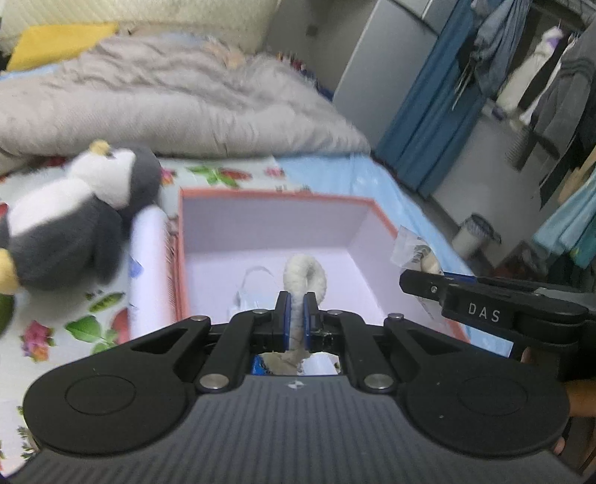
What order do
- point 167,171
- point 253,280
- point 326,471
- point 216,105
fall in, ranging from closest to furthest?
point 326,471
point 253,280
point 167,171
point 216,105

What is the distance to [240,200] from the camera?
35.3cm

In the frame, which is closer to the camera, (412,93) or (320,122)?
(320,122)

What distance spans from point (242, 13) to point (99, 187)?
1.687 metres

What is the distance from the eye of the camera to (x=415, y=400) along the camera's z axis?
0.165 feet

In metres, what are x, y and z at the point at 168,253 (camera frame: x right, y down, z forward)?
(-0.168, 0.026, 0.337)

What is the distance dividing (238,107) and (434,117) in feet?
5.885

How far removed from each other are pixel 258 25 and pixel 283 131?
1380 millimetres

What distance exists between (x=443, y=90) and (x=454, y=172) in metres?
0.686

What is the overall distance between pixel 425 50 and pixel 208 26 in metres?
1.614

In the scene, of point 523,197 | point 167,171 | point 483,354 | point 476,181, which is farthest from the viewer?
point 476,181

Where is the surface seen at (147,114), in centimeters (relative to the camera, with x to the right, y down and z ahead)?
(-29.7, -23.8, 46.0)

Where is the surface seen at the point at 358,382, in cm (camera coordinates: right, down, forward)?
(1.5, 3.6, 5.9)

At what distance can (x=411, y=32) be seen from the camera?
149.4 centimetres

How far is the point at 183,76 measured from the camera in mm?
656

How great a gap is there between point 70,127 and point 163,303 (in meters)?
0.408

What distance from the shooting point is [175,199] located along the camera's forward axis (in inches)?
17.19

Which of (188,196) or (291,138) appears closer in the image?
(188,196)

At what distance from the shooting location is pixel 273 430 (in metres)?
0.045

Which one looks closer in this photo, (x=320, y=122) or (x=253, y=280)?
(x=253, y=280)

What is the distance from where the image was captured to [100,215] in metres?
0.287

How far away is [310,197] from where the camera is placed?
40.0cm

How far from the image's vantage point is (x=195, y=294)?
13.90 inches
